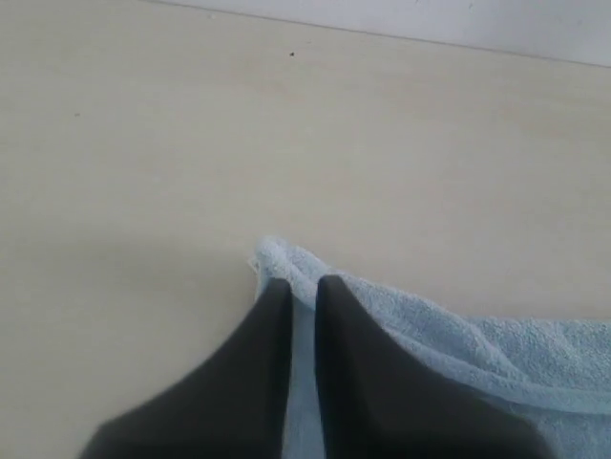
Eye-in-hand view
1. What's the depth to the spot at pixel (200, 313)?
34.4 cm or so.
2. So is the spot at pixel (129, 62) further from the camera than 70 cm, would you say?
no
3. Give me the depth of the spot at pixel (255, 229).
Somewhere near 38.1 cm.
